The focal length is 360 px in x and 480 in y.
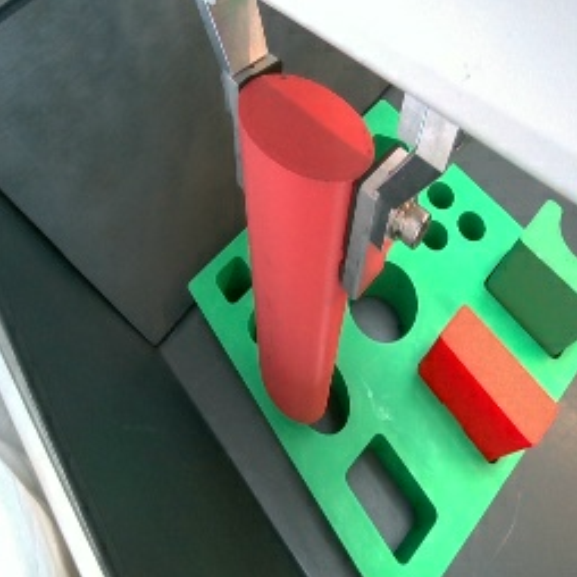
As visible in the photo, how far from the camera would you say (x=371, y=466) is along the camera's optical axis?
0.279m

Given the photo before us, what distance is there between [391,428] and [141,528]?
16.0 cm

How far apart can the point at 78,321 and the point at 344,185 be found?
0.211 metres

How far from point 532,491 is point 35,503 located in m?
0.397

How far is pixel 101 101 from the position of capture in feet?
0.897

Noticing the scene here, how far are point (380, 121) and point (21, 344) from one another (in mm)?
308

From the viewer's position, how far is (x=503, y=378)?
19.9 centimetres

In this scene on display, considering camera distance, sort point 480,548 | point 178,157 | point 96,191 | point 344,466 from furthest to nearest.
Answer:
point 178,157
point 96,191
point 480,548
point 344,466

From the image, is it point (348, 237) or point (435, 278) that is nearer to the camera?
point (348, 237)

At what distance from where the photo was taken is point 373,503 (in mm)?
270

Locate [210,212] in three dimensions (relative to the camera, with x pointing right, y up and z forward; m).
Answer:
(-0.073, 0.053, 0.329)

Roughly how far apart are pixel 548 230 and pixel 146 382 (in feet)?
0.947

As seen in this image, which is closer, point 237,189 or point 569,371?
point 569,371

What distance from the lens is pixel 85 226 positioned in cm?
28.0

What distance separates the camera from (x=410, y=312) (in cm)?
29.1

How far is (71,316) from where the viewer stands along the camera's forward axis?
9.33 inches

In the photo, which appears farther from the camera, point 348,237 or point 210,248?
point 210,248

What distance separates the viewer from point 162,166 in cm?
30.3

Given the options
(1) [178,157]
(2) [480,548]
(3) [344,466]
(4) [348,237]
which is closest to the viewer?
(4) [348,237]

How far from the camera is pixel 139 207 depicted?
0.978ft

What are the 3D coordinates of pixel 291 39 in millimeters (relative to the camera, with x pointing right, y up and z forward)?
(3, 181, 344)

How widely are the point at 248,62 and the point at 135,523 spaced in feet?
0.533

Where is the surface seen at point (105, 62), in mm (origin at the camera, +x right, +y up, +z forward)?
(-142, 132, 271)
